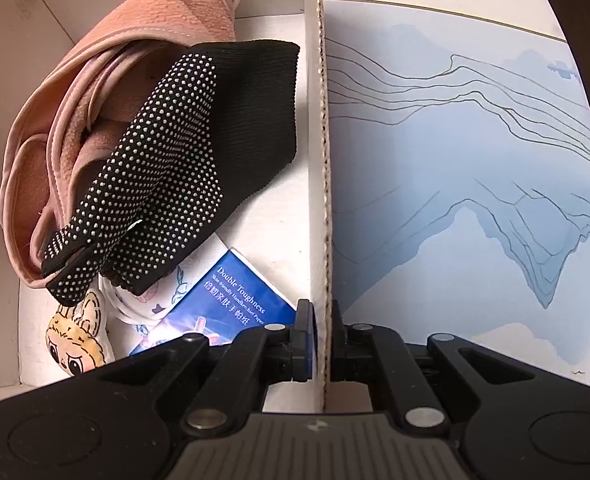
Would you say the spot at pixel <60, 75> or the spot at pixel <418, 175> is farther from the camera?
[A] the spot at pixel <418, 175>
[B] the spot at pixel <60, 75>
[A] the spot at pixel <418, 175>
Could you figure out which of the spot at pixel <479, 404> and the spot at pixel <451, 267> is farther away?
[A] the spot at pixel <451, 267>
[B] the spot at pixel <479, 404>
[A] the spot at pixel <451, 267>
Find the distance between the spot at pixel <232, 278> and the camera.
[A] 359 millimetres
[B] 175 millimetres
[B] 175 millimetres
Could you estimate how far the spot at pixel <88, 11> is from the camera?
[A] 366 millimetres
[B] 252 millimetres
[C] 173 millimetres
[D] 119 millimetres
[C] 173 millimetres
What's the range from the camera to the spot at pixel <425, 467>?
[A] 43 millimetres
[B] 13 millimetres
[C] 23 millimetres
[A] 43 millimetres
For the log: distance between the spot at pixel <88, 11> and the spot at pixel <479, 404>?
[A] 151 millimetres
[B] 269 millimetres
[B] 269 millimetres
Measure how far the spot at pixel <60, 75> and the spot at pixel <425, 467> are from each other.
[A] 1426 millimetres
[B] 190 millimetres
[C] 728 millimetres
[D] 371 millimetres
[B] 190 millimetres
